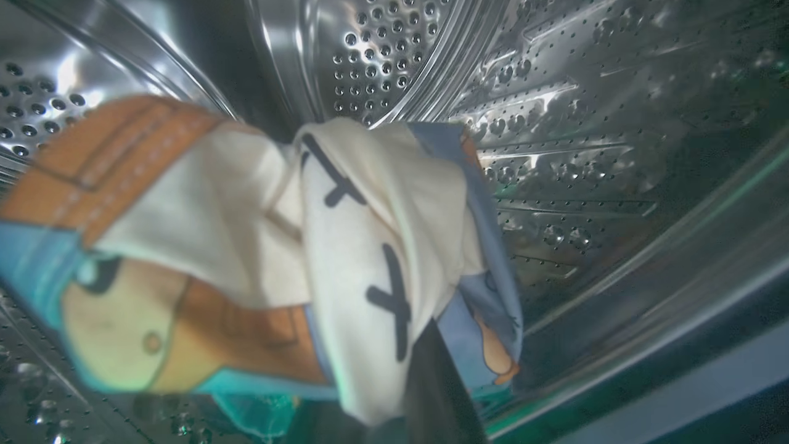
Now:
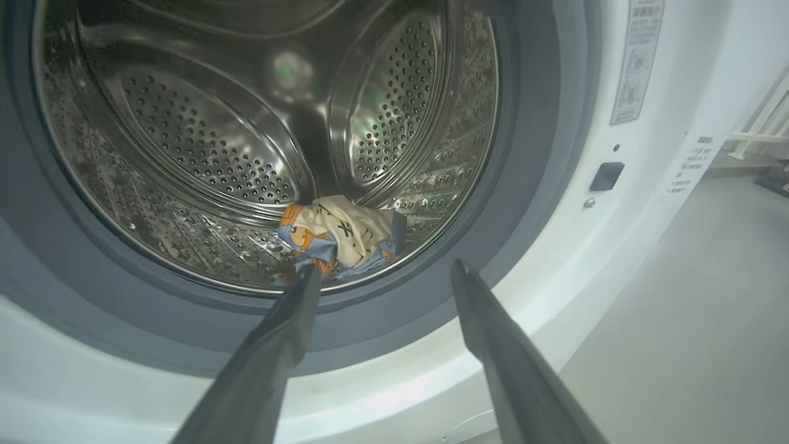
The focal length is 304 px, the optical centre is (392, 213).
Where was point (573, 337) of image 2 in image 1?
out of view
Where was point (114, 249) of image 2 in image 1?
out of view
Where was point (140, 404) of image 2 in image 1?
out of view
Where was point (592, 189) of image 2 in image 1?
out of view
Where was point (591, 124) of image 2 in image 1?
out of view
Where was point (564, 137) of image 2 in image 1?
out of view
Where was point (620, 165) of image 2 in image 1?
out of view
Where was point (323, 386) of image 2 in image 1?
out of view
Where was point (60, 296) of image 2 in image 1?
out of view
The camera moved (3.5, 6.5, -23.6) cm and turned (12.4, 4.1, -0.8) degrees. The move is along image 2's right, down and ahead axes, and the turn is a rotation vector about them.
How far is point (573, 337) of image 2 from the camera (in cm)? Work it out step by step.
Same point in image 1: out of view, so can't triangulate
Depth by eye ≈ 32.5 cm
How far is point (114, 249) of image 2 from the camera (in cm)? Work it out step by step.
Same point in image 1: out of view, so can't triangulate
Depth by eye ≈ 19.9 cm
